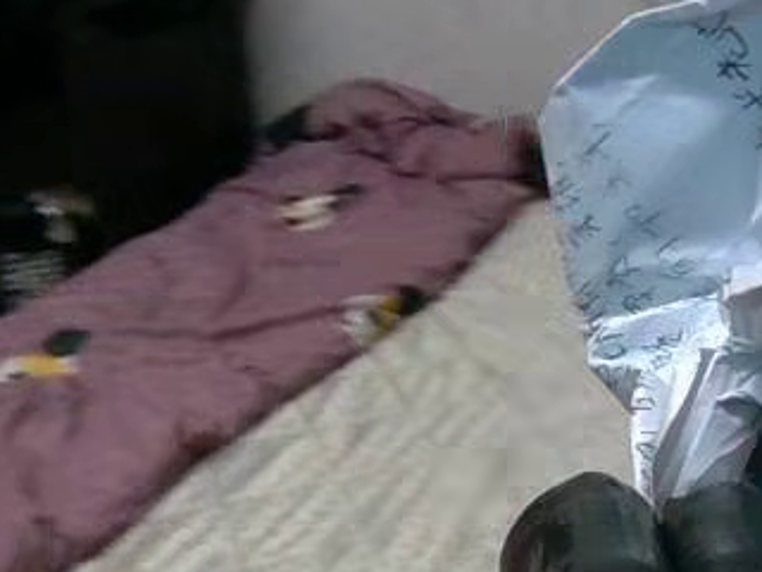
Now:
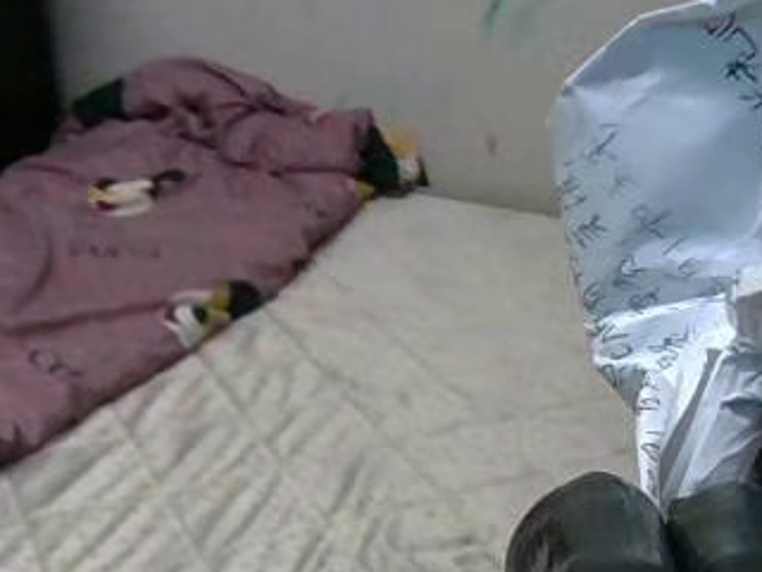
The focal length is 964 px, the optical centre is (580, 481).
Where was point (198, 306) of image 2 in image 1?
[370, 308]
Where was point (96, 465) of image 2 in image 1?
[280, 455]
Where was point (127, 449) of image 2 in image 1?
[307, 440]
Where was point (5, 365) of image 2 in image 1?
[206, 367]
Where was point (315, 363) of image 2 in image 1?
[474, 360]
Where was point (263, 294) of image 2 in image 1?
[426, 296]
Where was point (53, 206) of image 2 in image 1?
[249, 223]
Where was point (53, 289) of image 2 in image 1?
[247, 299]
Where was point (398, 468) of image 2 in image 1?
[547, 458]
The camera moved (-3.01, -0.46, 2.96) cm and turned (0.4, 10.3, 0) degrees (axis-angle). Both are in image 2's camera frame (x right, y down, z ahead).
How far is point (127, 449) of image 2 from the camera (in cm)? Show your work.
Match in image 1: (307, 440)
Lens distortion: small
Corrected for the turn = (307, 440) rotated by (-0.4, -10.3, 0) degrees = (108, 444)
Shift in x = 108 - 127 = -19 px
Pixels from centre = 108 - 580 = -472 px
Depth = (focal length * move right - pixels from centre * move ahead) / shift = (964 * (-3.01) - (-472) * 2.96) / (-19) = (-2901.64 - (-1397.12)) / (-19) = -1504.52 / (-19) = 79.2 cm
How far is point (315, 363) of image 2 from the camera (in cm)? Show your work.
Match in image 1: (474, 360)
Lens distortion: small
Corrected for the turn = (474, 360) rotated by (-0.4, -10.3, 0) degrees = (293, 362)
Shift in x = 293 - 315 = -22 px
Pixels from centre = 293 - 580 = -287 px
Depth = (focal length * move right - pixels from centre * move ahead) / shift = (964 * (-3.01) - (-287) * 2.96) / (-22) = (-2901.64 - (-849.52)) / (-22) = -2052.12 / (-22) = 93.3 cm
